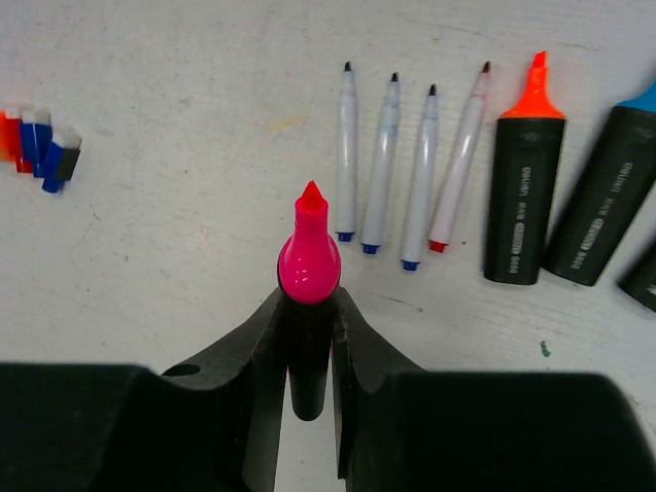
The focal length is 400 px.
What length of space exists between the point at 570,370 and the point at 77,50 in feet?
1.072

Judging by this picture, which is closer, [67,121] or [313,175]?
[313,175]

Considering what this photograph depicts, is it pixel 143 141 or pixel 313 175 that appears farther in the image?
pixel 143 141

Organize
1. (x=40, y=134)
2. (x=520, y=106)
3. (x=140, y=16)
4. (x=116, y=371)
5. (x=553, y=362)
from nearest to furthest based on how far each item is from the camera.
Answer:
(x=116, y=371)
(x=520, y=106)
(x=553, y=362)
(x=140, y=16)
(x=40, y=134)

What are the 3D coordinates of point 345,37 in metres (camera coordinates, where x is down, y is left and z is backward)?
(-0.103, -0.009, -0.199)

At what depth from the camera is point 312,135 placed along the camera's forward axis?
0.693 ft

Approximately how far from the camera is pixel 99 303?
0.881 ft

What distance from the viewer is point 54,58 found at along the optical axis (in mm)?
249

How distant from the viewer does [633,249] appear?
17.8cm

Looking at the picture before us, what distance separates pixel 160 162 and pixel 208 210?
0.138ft

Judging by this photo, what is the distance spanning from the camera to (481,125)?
185 mm

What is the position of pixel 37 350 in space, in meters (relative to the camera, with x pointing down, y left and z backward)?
(0.077, 0.213, -0.292)

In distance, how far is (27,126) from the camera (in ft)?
0.810

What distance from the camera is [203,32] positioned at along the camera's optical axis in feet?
0.721

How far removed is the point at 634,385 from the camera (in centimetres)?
18.6

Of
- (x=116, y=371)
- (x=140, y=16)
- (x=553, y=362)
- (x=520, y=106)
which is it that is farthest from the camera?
(x=140, y=16)

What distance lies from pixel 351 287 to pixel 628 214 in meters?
0.129

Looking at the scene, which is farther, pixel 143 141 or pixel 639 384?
pixel 143 141

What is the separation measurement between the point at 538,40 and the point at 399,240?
10.8 centimetres

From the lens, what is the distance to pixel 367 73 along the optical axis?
199 millimetres

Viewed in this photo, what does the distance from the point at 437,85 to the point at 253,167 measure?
103 millimetres

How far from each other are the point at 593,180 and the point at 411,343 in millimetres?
113

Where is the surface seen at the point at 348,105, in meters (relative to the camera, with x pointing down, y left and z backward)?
(-0.070, -0.010, -0.202)
